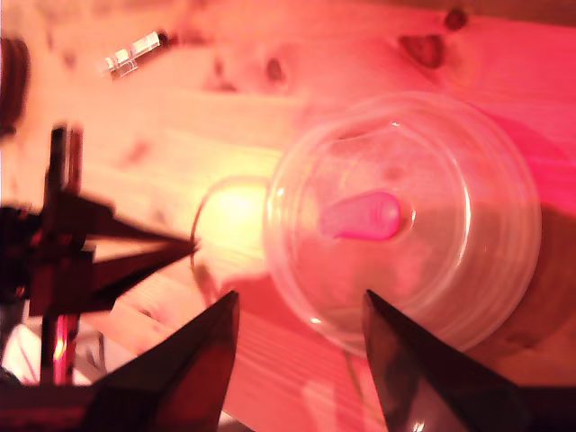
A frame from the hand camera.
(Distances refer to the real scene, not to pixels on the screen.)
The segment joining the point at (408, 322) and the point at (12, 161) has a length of 693 millimeters.
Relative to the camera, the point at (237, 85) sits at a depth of 391 millimeters.
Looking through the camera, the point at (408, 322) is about 107 millimeters away.
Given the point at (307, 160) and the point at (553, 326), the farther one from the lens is the point at (307, 160).
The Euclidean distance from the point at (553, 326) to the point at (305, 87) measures 248 millimeters.
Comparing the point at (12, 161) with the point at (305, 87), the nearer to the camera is the point at (305, 87).
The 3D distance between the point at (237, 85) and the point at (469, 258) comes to 259 millimeters.
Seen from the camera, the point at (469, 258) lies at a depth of 261 millimeters.
